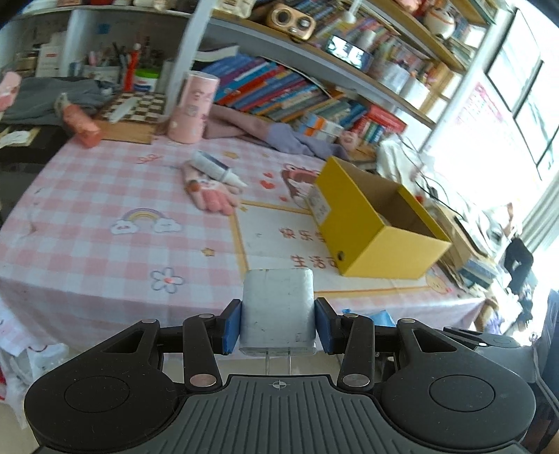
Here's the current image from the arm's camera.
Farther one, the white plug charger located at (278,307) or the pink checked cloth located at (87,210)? The pink checked cloth.
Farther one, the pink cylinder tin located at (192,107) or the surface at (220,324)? The pink cylinder tin located at (192,107).
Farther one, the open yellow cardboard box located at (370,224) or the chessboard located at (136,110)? The chessboard.
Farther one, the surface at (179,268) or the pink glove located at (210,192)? The pink glove located at (210,192).
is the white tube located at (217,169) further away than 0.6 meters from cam No.
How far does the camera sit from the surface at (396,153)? 788 millimeters.
